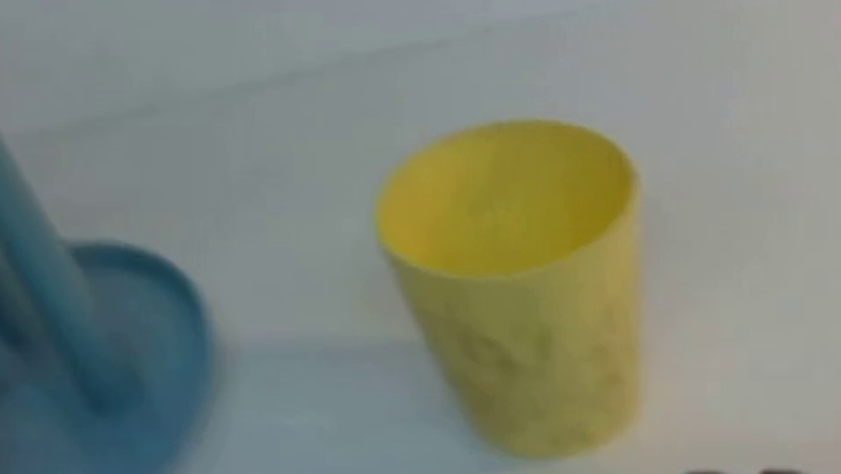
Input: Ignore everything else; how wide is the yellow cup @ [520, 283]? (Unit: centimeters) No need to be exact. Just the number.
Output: 7
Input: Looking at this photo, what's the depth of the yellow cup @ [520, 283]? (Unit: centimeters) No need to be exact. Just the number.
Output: 28
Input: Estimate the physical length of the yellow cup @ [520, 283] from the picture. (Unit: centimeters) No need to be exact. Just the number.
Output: 11
